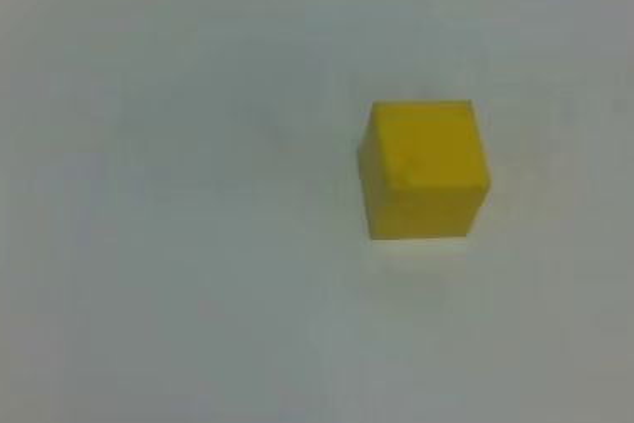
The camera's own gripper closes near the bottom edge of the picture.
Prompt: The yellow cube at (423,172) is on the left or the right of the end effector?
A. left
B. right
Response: B

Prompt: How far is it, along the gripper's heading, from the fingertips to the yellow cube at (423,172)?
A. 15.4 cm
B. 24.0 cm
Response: B

